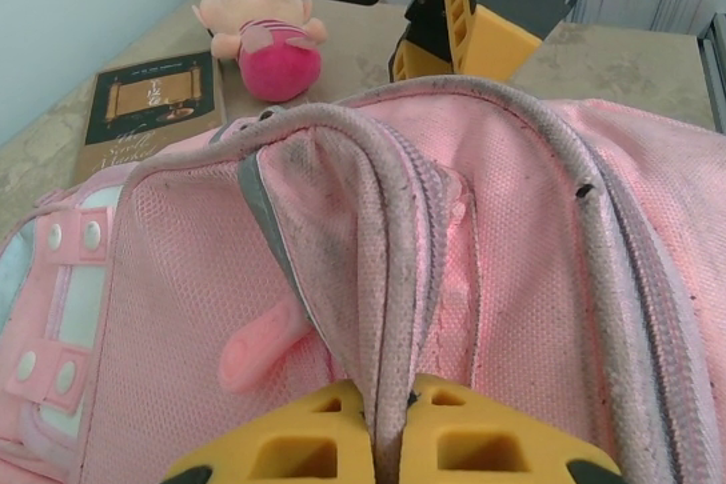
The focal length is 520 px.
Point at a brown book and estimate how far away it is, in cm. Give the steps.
Pixel: (151, 106)
Edge pixels: (86, 129), (218, 79)
Size in pixels = √((218 − 86)² + (129 − 79)²) = 141 px
True size ≈ 14.7 cm
Depth = focal length × true size ÷ size in pixels = 520 × 14.7 ÷ 141 = 54.2 cm
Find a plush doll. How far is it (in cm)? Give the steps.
Pixel: (260, 26)
Edge pixels: (222, 58), (310, 16)
Size in pixels = √((310 − 222)² + (58 − 16)²) = 98 px
True size ≈ 10.9 cm
Depth = focal length × true size ÷ size in pixels = 520 × 10.9 ÷ 98 = 57.8 cm
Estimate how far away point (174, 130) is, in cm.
52.0
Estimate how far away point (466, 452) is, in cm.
7.3
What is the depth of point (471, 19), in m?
0.230
